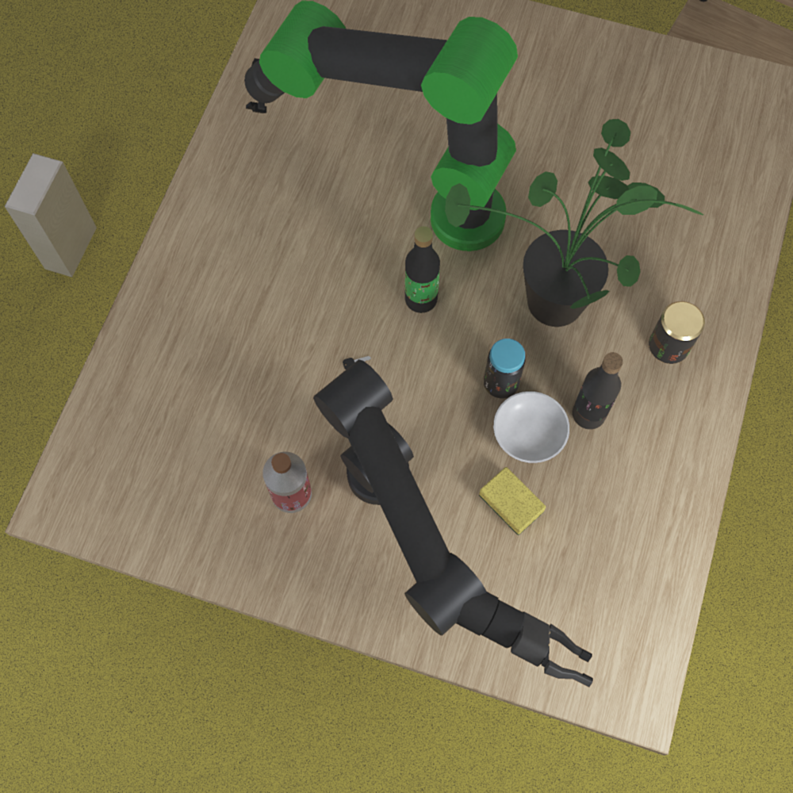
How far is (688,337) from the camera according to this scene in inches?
71.41

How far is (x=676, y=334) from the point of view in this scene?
1.815 m

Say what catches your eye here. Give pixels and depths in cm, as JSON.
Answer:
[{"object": "jar", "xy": [504, 368], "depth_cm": 177.3}, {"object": "bottle", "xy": [287, 481], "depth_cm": 169.3}]

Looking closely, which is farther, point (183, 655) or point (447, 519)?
point (183, 655)

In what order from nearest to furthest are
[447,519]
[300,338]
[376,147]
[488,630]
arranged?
[488,630] < [447,519] < [300,338] < [376,147]

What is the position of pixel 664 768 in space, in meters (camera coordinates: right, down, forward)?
(0.609, 0.843, 2.429)

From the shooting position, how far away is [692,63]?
2157 mm

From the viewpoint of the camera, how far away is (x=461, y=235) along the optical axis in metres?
1.974

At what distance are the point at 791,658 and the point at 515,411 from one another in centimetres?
113.2

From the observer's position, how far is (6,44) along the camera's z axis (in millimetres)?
3188

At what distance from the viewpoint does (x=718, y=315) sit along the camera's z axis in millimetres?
1950

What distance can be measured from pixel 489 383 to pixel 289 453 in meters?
0.377

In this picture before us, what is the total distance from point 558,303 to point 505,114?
1.651 feet

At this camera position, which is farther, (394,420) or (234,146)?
(234,146)

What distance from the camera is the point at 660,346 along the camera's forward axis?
1874 mm

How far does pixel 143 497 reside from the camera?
182.7 cm

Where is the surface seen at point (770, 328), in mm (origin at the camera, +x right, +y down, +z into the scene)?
(990, -179, 2833)

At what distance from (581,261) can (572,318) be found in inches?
4.41
